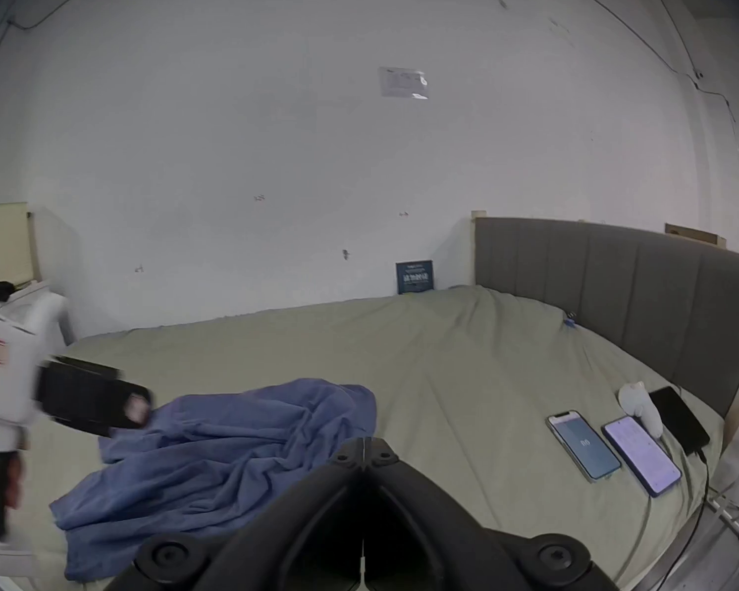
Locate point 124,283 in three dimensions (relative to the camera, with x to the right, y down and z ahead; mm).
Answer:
(-1185, -92, 1023)

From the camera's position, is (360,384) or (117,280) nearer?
(360,384)

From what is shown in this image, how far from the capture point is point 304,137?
106.7 centimetres

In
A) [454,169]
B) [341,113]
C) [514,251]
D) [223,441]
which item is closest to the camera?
[223,441]

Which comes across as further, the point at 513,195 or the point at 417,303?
the point at 513,195

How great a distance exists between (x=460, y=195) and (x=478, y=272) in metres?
0.377

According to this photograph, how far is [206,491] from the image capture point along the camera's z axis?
0.274m

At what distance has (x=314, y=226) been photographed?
1.165 meters

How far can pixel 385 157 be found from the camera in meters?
1.152

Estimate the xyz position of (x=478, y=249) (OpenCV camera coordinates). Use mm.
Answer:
(482, -210, 1182)

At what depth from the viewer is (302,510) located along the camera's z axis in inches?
2.28

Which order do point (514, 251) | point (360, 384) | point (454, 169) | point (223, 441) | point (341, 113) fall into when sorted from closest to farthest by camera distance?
point (223, 441) → point (360, 384) → point (514, 251) → point (341, 113) → point (454, 169)

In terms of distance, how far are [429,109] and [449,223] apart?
0.563m

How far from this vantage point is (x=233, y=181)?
1049 millimetres

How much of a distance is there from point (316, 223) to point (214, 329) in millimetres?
597

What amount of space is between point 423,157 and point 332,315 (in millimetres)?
822

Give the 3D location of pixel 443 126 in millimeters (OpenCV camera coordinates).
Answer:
(344, -801, 1156)

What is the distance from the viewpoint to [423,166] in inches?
46.77

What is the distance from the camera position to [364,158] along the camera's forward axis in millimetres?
1137

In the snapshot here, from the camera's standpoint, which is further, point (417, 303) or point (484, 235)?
point (484, 235)

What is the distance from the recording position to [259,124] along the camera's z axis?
101.3 centimetres

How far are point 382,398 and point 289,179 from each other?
98.1 cm

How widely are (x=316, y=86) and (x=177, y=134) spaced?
65.0 cm
